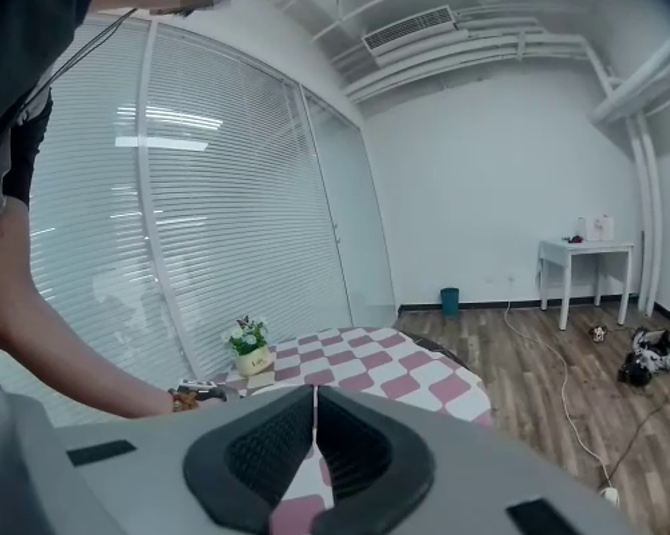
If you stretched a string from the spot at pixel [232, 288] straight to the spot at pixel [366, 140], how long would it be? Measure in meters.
Looks like 2.41 m.
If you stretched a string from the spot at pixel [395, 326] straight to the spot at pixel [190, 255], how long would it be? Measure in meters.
Looks like 2.18 m.
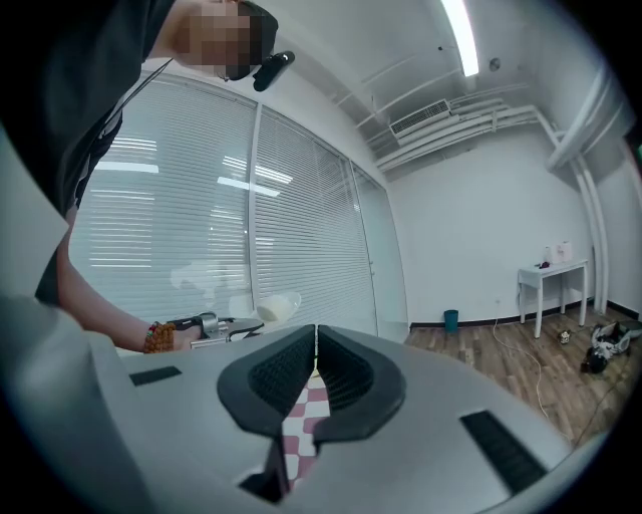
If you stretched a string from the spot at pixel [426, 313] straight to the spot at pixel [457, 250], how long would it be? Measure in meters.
Looks like 1.08 m.
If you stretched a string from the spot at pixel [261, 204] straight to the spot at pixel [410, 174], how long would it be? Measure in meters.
Looks like 2.69 m.
